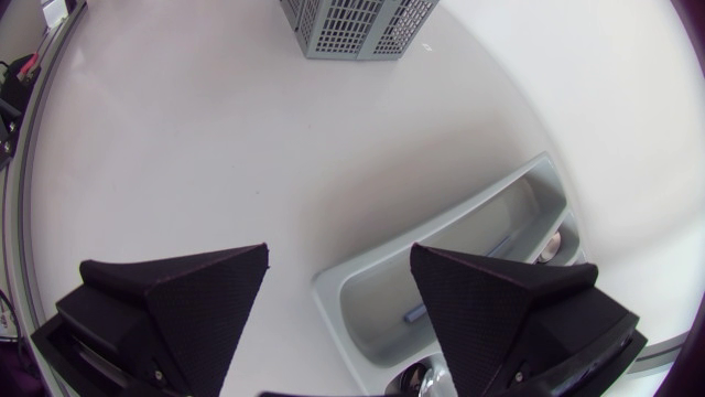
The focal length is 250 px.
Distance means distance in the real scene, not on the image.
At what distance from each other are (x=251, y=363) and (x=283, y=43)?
1.083 feet

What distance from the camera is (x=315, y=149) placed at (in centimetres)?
22.3

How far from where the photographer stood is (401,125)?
0.27 m

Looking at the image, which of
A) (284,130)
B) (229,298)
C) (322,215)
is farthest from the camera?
(284,130)

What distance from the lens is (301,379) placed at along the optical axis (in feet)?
0.47

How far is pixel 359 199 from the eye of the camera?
0.22 meters

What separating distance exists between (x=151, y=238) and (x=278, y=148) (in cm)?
13.3

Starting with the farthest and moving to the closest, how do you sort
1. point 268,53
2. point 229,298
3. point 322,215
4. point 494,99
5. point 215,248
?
point 494,99 > point 268,53 > point 322,215 > point 215,248 > point 229,298

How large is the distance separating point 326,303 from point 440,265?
0.09 m

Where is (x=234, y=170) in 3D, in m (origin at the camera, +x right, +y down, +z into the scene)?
(-0.089, -0.013, 0.192)

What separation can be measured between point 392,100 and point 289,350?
0.896ft

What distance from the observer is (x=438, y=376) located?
153 mm

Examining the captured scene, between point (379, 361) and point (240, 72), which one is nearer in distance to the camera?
point (379, 361)

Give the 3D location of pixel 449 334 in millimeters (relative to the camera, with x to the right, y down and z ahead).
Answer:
(34, 47, 64)

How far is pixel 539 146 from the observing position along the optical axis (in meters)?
0.39

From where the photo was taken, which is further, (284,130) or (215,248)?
(284,130)

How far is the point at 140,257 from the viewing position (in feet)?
0.46

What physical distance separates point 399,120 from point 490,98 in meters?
0.24

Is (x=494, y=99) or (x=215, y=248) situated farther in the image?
(x=494, y=99)

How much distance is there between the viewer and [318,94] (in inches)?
9.84

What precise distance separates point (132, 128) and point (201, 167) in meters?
0.09

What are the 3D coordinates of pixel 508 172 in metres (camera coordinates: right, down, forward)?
(0.241, -0.019, 0.306)

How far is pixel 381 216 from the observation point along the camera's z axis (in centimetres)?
21.6
